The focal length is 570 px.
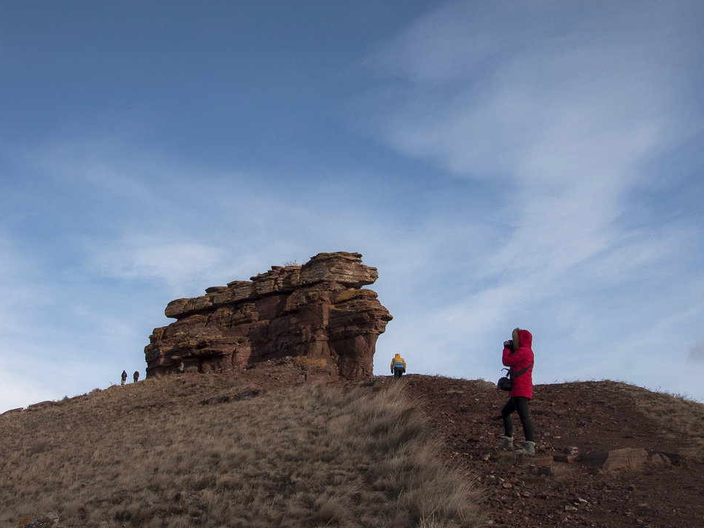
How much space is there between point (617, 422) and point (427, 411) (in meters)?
4.64

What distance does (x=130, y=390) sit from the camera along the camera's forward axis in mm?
31751

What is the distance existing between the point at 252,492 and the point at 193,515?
123 centimetres

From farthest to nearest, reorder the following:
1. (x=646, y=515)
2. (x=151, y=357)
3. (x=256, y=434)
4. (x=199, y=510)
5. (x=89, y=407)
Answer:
(x=151, y=357) > (x=89, y=407) > (x=256, y=434) > (x=199, y=510) > (x=646, y=515)

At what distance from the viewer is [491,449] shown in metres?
11.6

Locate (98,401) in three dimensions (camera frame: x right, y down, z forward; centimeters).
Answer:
(-1357, 739, 3015)

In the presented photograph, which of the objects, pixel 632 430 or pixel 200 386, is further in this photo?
pixel 200 386

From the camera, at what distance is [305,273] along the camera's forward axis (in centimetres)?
3584

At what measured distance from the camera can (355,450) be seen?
1287cm

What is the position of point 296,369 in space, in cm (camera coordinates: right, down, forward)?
(-298, 560, 3032)

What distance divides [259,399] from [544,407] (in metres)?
11.4

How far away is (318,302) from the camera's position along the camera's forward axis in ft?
110

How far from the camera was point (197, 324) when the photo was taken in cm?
3920

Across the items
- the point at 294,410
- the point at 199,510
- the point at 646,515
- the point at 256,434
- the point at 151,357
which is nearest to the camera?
the point at 646,515

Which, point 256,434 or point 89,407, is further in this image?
point 89,407

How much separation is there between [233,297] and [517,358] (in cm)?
2953

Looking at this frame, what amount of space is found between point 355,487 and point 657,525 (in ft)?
15.9

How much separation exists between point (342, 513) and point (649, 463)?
18.3 ft

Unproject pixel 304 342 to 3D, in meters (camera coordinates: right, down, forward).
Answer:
(-2.76, 4.56, 32.90)

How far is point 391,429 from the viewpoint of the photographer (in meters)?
13.4

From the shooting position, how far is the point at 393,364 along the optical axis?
22.3 meters

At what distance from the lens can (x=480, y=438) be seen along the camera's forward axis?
12.5 meters

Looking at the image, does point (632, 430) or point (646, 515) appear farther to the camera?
point (632, 430)
